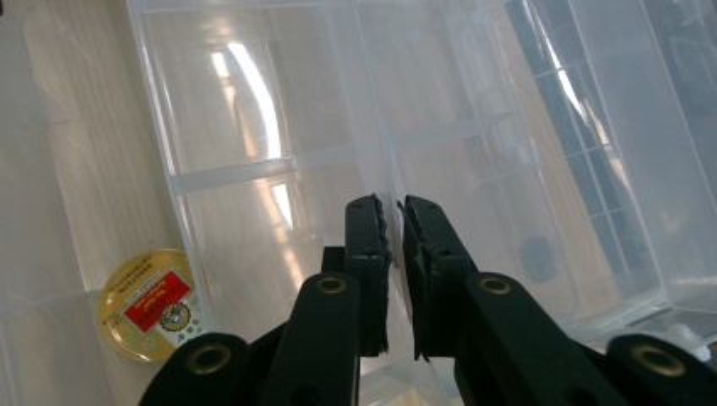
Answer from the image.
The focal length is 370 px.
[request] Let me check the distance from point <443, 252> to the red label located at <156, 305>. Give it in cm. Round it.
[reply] ~21 centimeters.
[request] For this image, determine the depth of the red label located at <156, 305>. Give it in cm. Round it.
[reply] ~22 centimeters.
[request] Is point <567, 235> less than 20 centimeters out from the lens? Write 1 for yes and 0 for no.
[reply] 0
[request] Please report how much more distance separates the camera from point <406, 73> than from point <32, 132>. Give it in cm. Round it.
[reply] ~10 centimeters.
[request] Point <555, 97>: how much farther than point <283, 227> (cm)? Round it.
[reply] ~10 centimeters.
